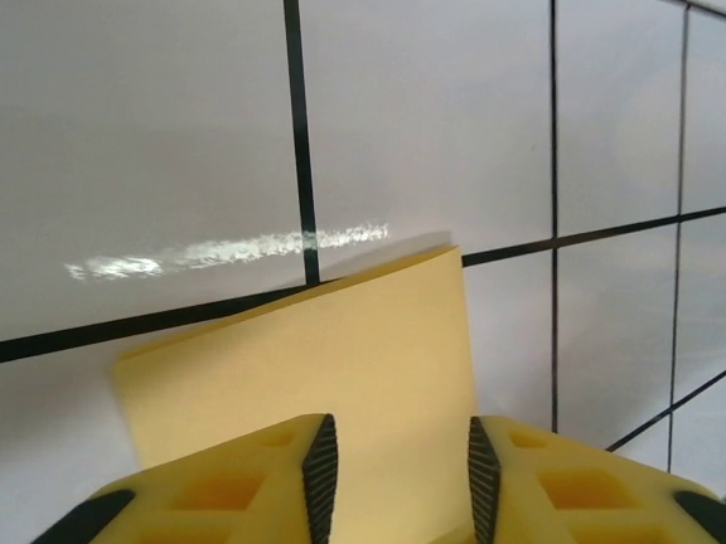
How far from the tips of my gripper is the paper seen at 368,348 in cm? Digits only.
4.7
